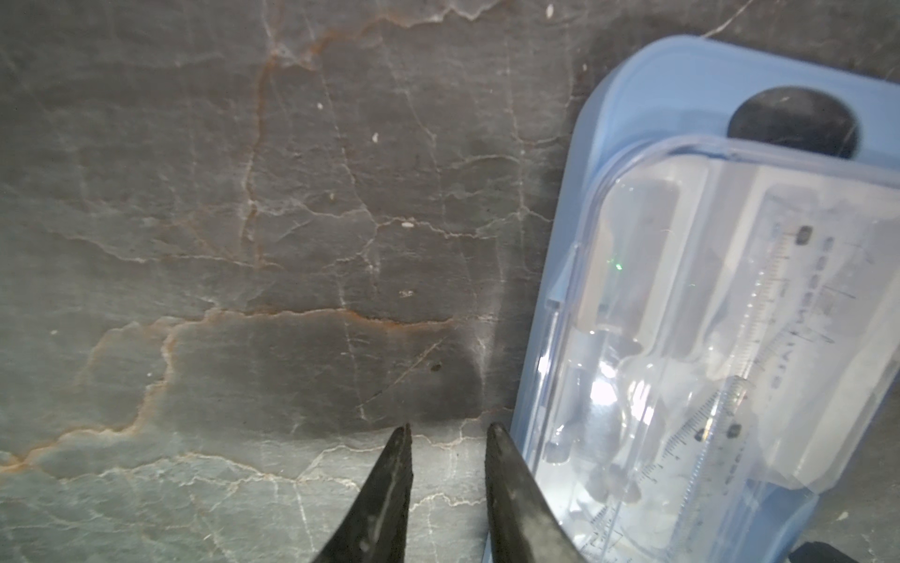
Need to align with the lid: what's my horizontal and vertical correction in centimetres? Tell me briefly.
The offset is 9.1 cm to the right and 2.6 cm up.
